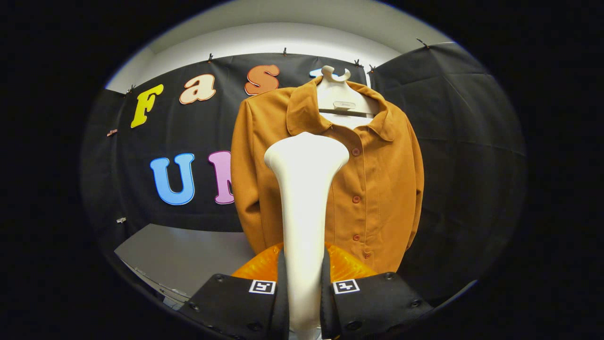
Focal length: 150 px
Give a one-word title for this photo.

Clothing

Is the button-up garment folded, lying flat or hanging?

Hanging up

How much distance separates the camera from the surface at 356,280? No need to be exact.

65 mm or so.

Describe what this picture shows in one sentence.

A gripper holds a white object with a flared end in front of an orange-brown button-up garment, with colourful letters on a black backdrop behind.

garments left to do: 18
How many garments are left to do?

There are 18 garments left to do.

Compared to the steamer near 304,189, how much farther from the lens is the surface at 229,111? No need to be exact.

Just about 553 mm.

